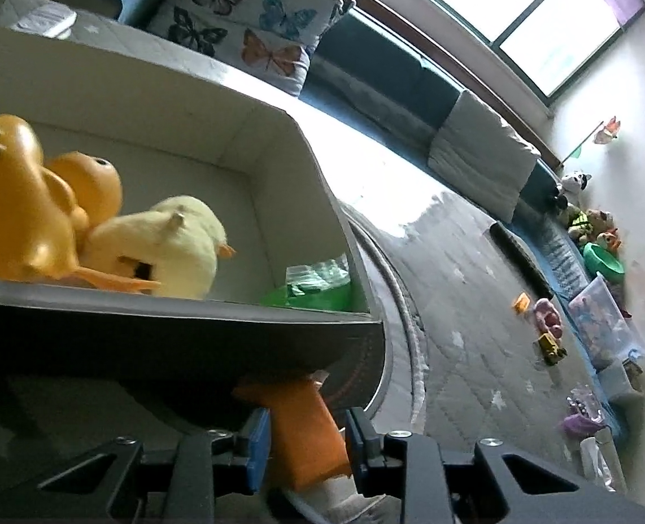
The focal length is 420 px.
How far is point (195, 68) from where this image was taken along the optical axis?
0.442 metres

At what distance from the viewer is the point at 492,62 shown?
2393 millimetres

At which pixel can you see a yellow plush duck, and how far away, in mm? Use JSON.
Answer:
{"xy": [164, 245], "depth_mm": 176}

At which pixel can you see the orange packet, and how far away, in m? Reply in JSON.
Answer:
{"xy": [305, 435], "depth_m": 0.198}

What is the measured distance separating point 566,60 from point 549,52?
16.3cm

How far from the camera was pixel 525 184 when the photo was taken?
7.089ft

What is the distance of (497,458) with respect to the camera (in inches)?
3.10

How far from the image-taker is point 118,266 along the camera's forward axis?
0.172 m

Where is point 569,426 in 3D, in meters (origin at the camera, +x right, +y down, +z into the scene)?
(0.304, 0.188, 0.417)

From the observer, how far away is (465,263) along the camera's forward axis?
1.686 ft

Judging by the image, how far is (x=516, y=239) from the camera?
2.452ft

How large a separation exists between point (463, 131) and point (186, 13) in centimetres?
135.9

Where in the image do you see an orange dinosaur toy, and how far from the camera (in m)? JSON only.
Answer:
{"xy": [17, 200], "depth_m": 0.115}

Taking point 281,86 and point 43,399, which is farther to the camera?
point 281,86

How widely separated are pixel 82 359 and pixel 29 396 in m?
0.037

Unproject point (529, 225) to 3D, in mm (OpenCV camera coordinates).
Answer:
(1215, -242, 2261)

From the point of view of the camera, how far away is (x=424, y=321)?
36.9cm

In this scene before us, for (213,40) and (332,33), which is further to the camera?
(332,33)

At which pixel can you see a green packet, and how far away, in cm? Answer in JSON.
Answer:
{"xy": [317, 285], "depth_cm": 19.9}

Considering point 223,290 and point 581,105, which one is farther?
point 581,105

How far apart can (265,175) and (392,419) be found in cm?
20.4
